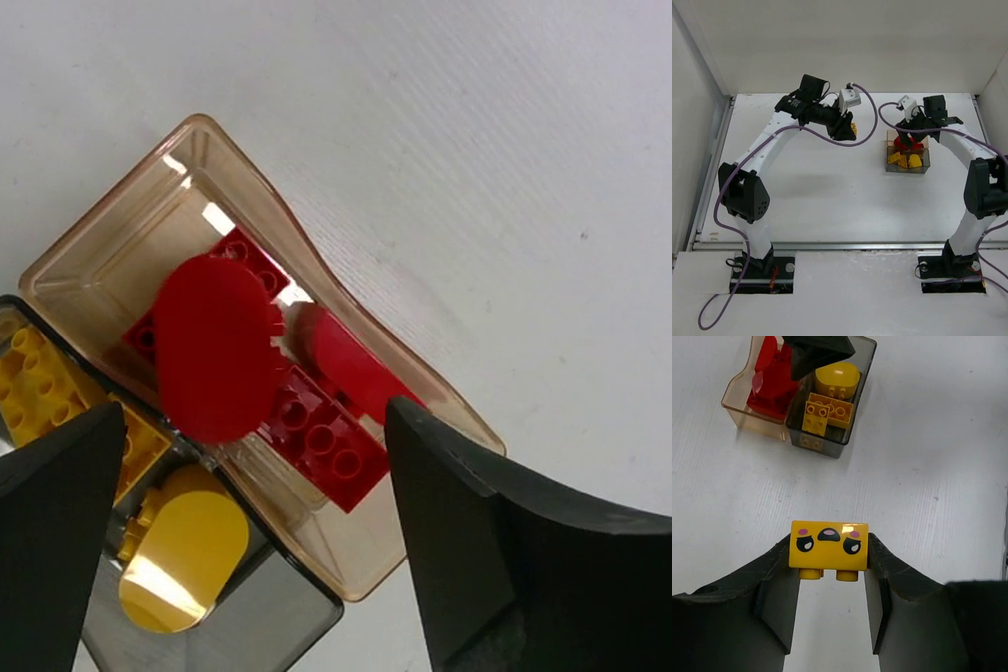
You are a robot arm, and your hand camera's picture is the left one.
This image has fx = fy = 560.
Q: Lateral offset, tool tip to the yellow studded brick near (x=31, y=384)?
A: Left: 85 millimetres.
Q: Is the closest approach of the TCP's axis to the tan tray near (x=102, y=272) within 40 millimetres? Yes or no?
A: No.
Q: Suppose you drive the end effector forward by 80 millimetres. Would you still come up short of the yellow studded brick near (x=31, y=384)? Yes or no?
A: No.
